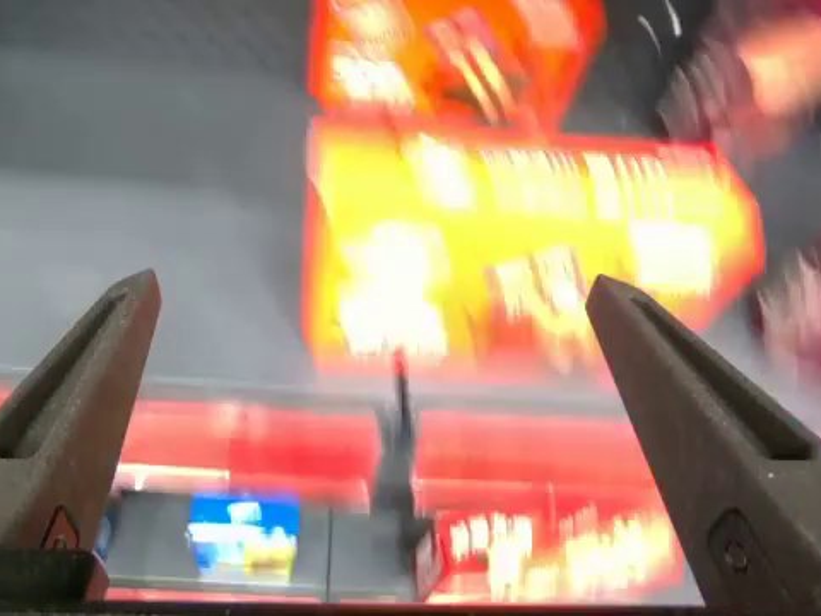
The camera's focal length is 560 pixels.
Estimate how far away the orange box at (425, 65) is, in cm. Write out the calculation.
True span ≈ 19.8 cm
Edges: (310, 65), (585, 65)
Span in pixels = 585 − 310 = 275 px
Depth = focal length × true span ÷ span in pixels = 560 × 19.8 ÷ 275 = 40.3 cm
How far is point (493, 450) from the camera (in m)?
0.27
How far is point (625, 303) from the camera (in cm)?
11.1
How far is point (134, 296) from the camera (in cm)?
10.9
